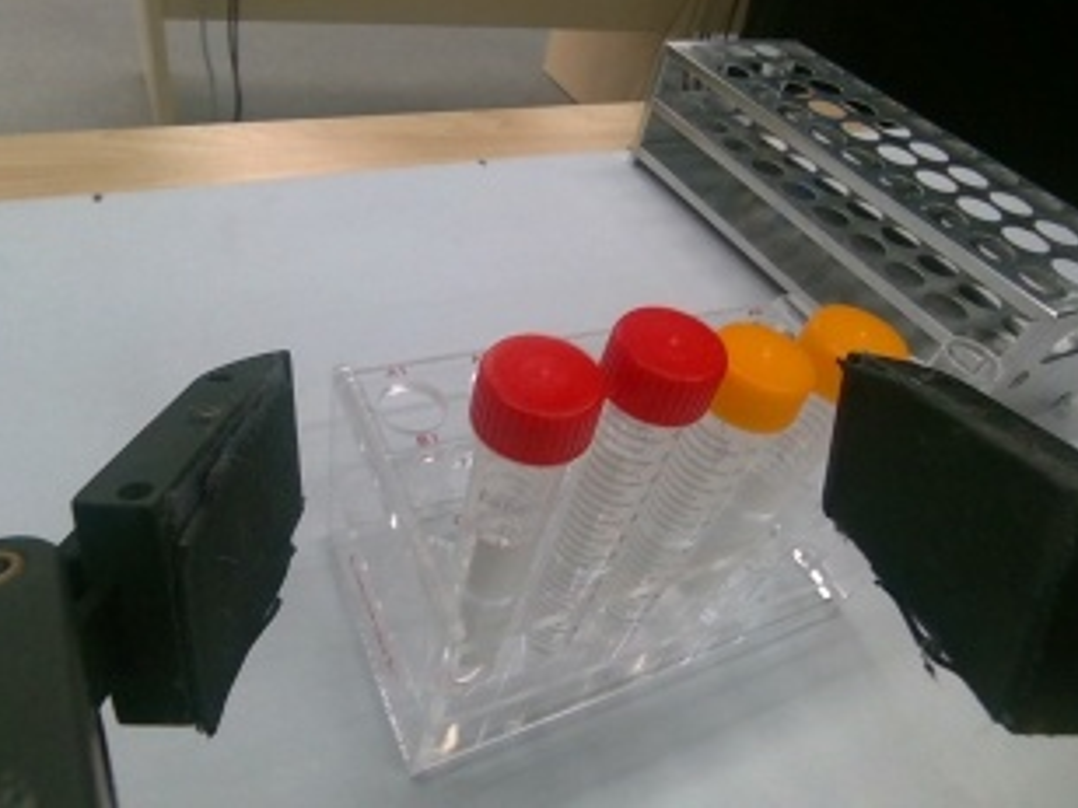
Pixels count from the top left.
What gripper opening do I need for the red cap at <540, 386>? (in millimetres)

~19 mm.

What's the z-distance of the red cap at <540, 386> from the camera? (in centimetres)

~11.9 cm.

